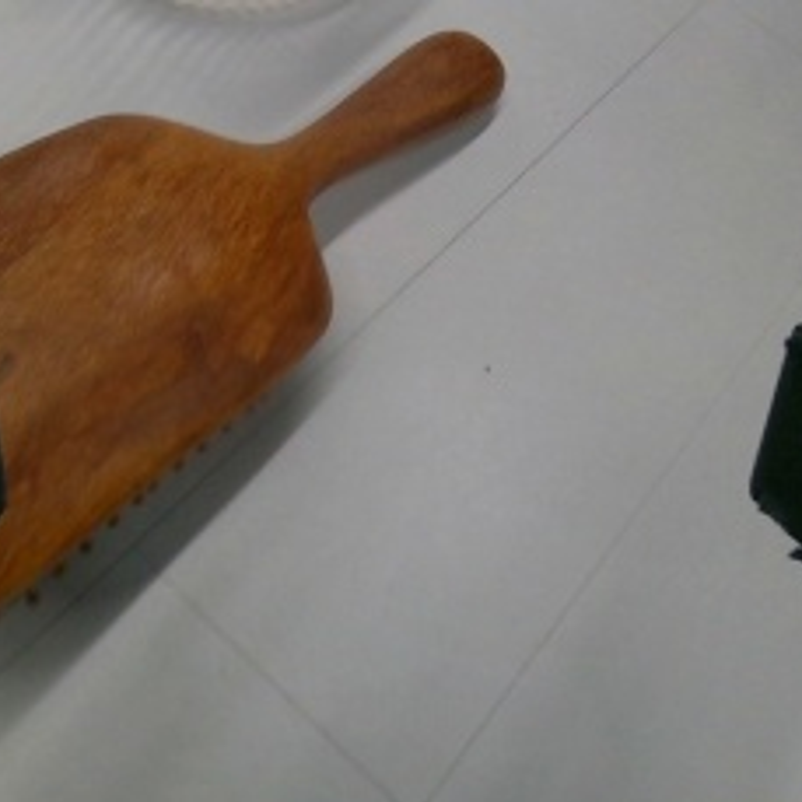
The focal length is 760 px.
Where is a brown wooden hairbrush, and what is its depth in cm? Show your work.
Pixel: (113, 250)
Opposite edges: (41, 140), (194, 447)
Apparent size = √((194 − 41)² + (447 − 140)²) = 343 px
Actual size ≈ 7.9 cm
Distance = focal length × actual size ÷ apparent size = 760 × 7.9 ÷ 343 = 17.5 cm
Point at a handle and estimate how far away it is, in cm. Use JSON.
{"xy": [439, 82], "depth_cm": 23.0}
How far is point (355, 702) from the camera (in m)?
0.183
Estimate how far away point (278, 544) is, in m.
0.193
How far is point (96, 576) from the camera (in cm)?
18.4
